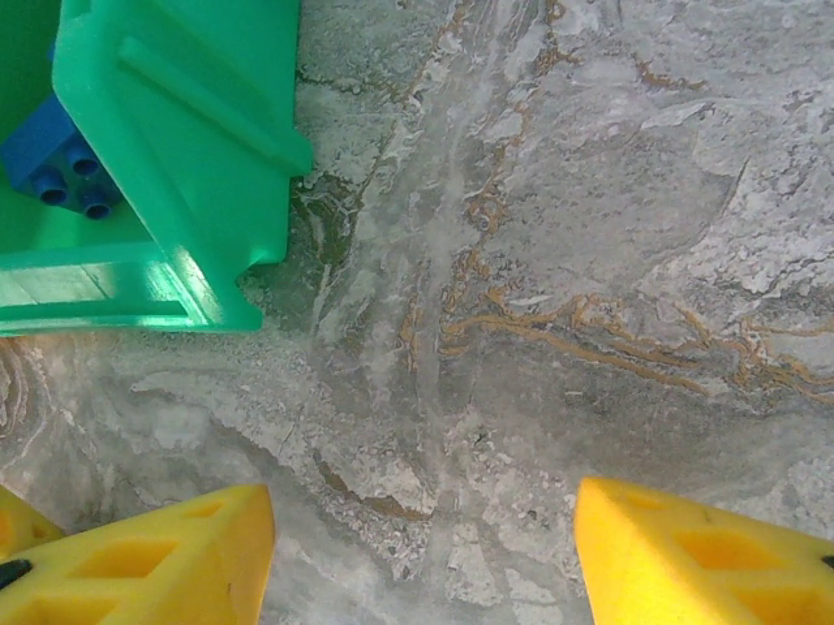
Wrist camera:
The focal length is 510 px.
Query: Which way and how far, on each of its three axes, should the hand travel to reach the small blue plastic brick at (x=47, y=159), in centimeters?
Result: 12.0 left, then 4.8 up, then 9.8 forward
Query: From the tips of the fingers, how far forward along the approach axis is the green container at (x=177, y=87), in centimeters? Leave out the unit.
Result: 4.8
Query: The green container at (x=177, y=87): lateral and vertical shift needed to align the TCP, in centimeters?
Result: 5.2 left, then 6.9 up
